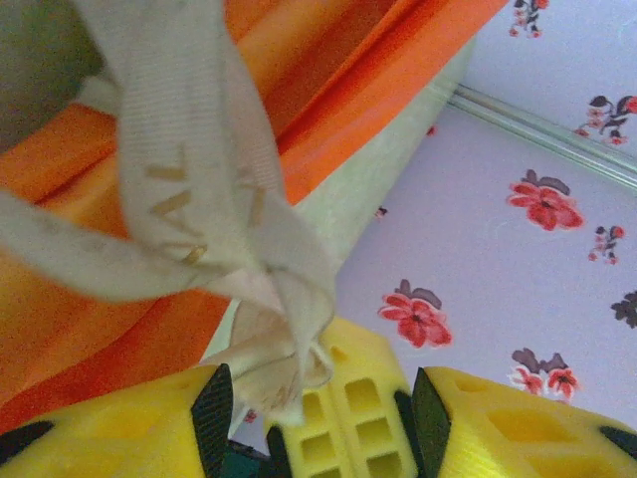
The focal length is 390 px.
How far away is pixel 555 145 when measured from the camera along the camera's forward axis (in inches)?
24.35

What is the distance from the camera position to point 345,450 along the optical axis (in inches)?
4.81

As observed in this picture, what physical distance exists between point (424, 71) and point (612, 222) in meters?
0.598

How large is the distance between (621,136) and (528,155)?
0.402 ft

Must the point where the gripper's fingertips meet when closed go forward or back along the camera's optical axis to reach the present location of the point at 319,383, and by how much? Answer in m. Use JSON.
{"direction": "forward", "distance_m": 0.027}

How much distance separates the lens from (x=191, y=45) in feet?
0.225

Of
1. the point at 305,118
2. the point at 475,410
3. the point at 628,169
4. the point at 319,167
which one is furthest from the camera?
the point at 628,169

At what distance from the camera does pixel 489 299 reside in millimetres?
589

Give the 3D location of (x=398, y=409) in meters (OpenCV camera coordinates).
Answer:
(0.026, 0.055, 0.124)

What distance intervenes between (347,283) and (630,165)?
1.520 ft

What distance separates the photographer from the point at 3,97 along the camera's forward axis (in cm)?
9.2

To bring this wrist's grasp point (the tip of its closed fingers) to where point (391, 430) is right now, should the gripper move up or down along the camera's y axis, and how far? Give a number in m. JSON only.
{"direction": "down", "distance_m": 0.031}

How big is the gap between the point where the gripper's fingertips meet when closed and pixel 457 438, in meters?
0.035

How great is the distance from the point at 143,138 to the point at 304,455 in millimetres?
105

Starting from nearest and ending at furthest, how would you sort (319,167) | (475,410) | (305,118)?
(475,410)
(305,118)
(319,167)

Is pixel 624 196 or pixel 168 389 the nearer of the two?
pixel 168 389

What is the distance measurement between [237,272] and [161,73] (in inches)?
1.59

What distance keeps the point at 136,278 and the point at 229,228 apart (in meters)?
0.020

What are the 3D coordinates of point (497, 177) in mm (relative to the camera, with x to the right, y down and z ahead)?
(292, -100, 636)

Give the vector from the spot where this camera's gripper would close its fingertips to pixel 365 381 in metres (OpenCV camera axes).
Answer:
(0.014, 0.016, 0.031)

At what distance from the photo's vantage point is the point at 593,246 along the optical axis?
0.585m

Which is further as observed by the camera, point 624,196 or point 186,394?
point 624,196

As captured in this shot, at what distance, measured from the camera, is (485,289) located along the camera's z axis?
1.948 feet

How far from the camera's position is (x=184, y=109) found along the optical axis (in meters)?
0.069

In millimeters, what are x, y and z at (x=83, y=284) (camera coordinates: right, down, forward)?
(-43, 8, 71)

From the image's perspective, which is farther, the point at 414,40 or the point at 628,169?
the point at 628,169

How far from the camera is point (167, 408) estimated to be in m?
0.070
